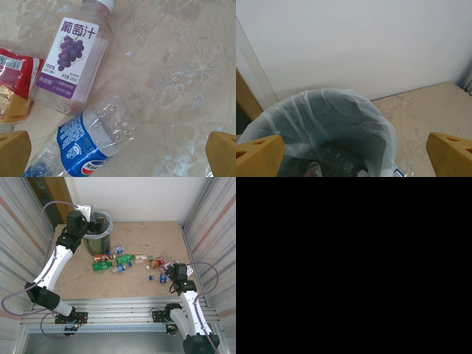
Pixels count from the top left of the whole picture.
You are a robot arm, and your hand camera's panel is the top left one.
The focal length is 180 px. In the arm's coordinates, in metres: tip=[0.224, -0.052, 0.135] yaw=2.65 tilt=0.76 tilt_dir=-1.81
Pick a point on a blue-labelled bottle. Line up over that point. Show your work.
Blue-labelled bottle: at (86, 149)
Spot straight below the gripper: (139, 132)
Error right in the image ≈ -0.052 m
Error up in the image ≈ -0.017 m
Image right, in the arm's axes = (cos(yaw), sin(yaw)) = (cos(2.65), sin(2.65)) = (-0.882, 0.472)
Image up, in the arm's axes = (-sin(yaw), cos(yaw)) = (-0.472, -0.882)
Move = error right * image right + error up * image up = -0.052 * (-0.882, 0.472) + (-0.017) * (-0.472, -0.882) = (0.054, -0.010) m
Goal = tip + move = (0.224, -0.052) + (0.054, -0.010) = (0.278, -0.062) m
Distance to move = sqrt(0.054^2 + (-0.010)^2) = 0.055 m
Lined up before moving (within 0.02 m)? 0.055 >= 0.02, so no
